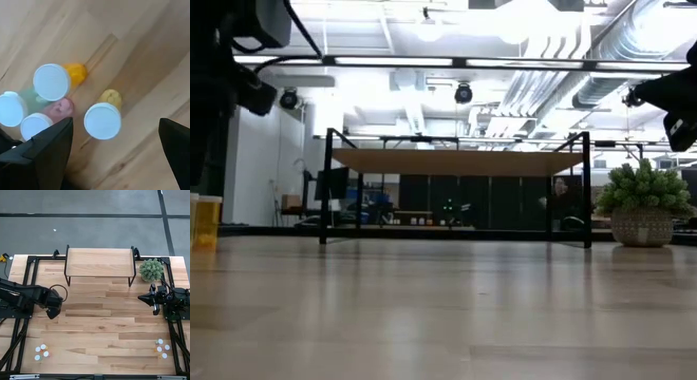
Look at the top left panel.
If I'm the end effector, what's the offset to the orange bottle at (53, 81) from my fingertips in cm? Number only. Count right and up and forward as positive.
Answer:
[-4.7, 2.4, 2.2]
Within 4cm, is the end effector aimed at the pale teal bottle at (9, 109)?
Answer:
no
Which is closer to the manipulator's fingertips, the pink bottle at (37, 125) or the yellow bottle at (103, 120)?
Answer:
yellow bottle
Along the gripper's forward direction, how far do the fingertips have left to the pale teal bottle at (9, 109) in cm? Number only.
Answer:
2.4
